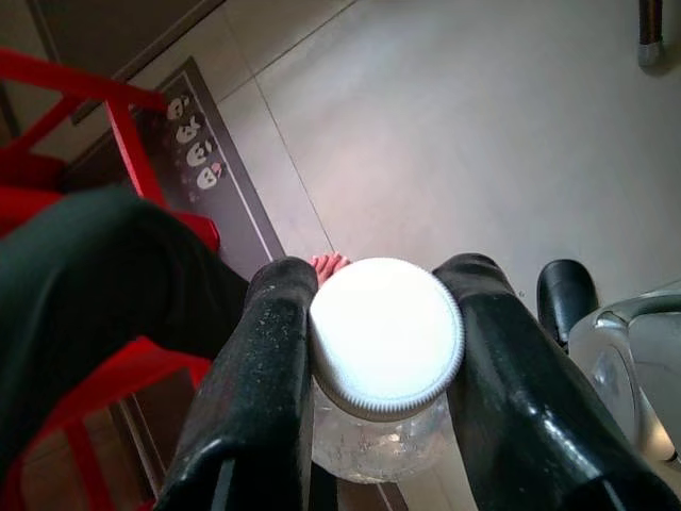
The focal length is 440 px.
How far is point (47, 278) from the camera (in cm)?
29.4
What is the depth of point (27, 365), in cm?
29.2
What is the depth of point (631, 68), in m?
0.59
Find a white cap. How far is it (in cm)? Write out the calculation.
Pixel: (386, 319)
Edges: (382, 257), (392, 420)
Apparent size = √((392 − 382)² + (420 − 257)²) = 163 px
Real size ≈ 2.9 cm
Depth = focal length × real size / apparent size = 440 × 2.9 / 163 = 7.8 cm
